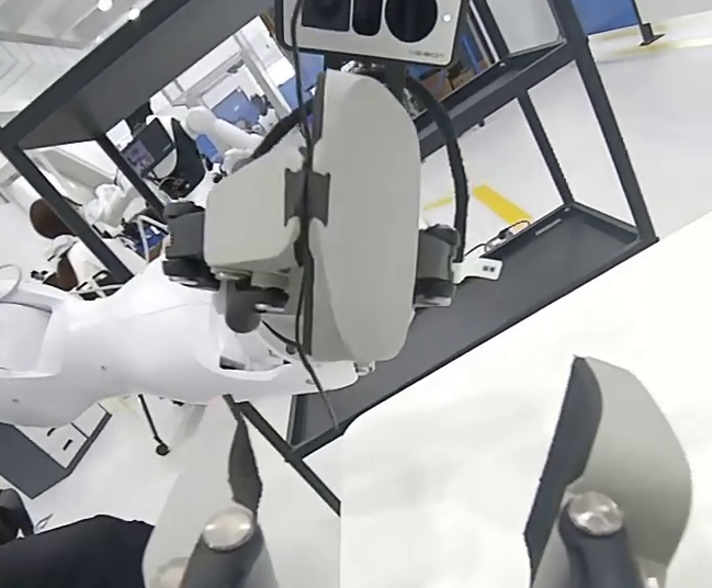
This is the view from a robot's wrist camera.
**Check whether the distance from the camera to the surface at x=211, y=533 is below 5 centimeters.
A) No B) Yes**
A) No

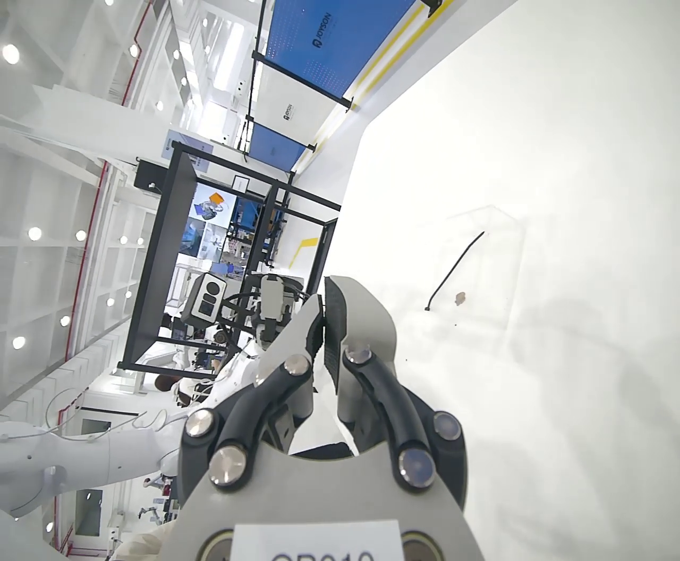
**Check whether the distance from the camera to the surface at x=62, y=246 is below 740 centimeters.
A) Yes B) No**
A) Yes

